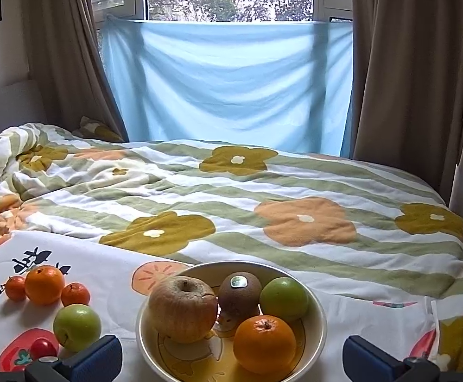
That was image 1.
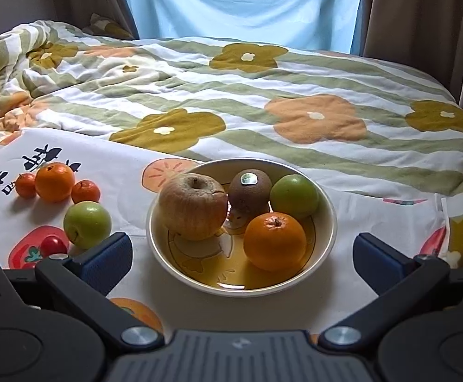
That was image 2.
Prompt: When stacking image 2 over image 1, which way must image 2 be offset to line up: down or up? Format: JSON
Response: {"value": "down"}

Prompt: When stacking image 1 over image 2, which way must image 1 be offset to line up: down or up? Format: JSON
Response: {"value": "up"}

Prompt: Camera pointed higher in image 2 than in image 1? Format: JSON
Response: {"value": "no"}

